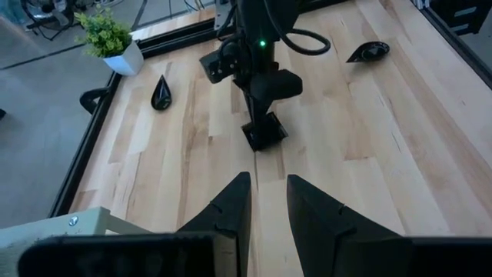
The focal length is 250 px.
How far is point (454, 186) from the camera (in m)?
0.305
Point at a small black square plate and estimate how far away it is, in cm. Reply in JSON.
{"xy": [265, 134], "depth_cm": 40.8}
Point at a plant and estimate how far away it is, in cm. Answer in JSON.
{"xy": [108, 37], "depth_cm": 56.5}
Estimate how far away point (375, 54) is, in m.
0.449
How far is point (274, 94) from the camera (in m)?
0.319
